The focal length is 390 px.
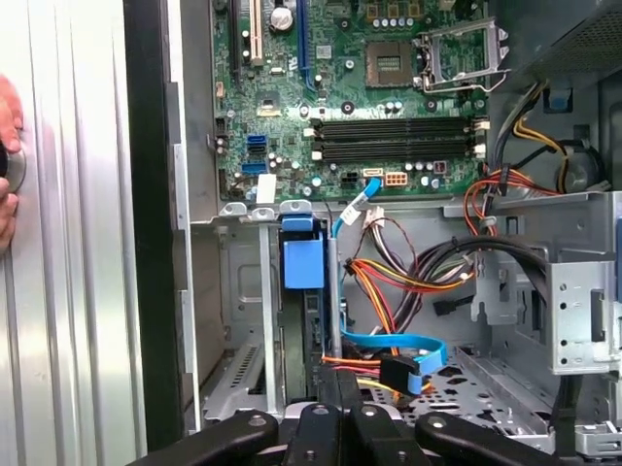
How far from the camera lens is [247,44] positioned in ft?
1.114

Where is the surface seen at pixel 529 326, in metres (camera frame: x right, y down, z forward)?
(0.203, 0.082, 0.354)

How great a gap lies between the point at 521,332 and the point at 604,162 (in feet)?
0.594

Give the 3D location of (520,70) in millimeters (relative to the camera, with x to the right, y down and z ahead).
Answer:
(167, -134, 303)

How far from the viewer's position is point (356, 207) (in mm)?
300

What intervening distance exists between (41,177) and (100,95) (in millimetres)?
98

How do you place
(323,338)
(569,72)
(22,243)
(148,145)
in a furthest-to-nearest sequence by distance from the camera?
(22,243) → (569,72) → (323,338) → (148,145)

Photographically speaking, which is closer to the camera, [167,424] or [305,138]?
[167,424]

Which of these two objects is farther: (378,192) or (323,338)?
(378,192)

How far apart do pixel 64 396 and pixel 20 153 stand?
241 millimetres

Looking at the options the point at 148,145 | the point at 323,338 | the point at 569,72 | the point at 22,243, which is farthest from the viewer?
the point at 22,243

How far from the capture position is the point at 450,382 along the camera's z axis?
0.988ft

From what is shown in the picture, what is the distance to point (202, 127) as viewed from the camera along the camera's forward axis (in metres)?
0.312

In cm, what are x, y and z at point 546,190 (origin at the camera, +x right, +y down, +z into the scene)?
(18.6, -3.7, 30.0)

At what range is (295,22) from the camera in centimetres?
34.3

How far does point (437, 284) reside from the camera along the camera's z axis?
29.1 centimetres

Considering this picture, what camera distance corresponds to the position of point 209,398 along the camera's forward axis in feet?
0.796

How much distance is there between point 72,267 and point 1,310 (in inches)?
3.27

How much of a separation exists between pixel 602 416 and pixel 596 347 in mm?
45

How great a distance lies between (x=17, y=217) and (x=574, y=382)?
0.476m

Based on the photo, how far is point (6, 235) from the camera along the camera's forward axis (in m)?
0.361

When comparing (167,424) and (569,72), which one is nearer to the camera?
(167,424)

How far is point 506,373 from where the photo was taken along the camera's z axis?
1.023 feet
